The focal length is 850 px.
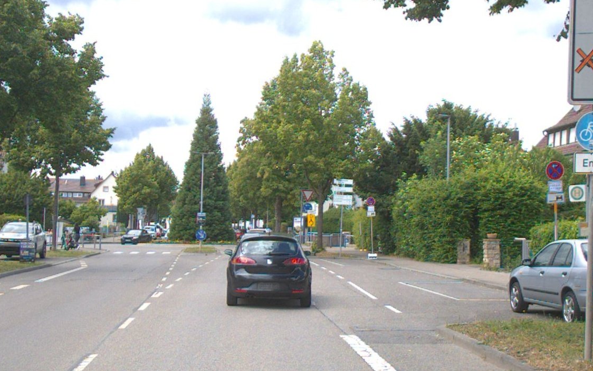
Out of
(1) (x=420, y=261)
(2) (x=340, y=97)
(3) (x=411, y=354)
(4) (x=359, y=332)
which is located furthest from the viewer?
(2) (x=340, y=97)

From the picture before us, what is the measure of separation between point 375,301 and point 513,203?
1875cm

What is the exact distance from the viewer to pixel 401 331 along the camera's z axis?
13.3m

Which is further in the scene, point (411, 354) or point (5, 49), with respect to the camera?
point (5, 49)

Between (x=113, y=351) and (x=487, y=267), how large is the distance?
23261 millimetres

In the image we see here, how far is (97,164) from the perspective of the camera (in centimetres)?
4643

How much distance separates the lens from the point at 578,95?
9513mm

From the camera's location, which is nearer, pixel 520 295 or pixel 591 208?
pixel 520 295

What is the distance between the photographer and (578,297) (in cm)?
1398

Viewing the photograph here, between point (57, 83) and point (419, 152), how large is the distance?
18.3 m

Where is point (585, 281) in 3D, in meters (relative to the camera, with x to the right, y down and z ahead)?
(4.60, 1.47, 13.82)

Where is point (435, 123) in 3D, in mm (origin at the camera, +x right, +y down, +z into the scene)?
(6618, -2801, 41282)

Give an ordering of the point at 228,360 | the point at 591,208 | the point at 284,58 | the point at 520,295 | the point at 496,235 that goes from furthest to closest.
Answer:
the point at 284,58, the point at 496,235, the point at 591,208, the point at 520,295, the point at 228,360

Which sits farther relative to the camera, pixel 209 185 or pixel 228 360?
pixel 209 185

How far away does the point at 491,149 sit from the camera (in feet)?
146

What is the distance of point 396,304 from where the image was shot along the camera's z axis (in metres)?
17.9

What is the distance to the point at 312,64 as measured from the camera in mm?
48271

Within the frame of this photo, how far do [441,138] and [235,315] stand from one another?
89.1ft

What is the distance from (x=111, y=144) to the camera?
46873mm

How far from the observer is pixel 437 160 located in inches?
1566

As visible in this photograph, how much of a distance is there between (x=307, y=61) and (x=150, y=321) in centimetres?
3531

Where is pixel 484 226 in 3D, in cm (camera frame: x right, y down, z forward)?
(783, 166, 3610)

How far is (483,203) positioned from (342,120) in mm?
13925
